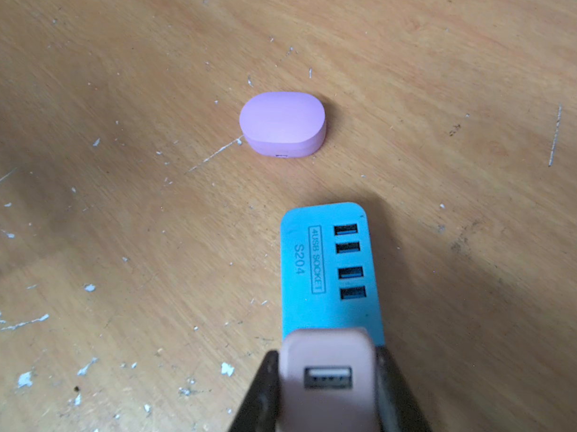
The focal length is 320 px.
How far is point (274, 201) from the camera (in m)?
0.218
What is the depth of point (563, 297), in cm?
18.0
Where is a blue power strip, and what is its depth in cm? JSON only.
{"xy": [320, 263], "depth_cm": 16.5}
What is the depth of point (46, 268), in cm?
21.0
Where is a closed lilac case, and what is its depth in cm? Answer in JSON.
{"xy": [282, 124], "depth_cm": 21.6}
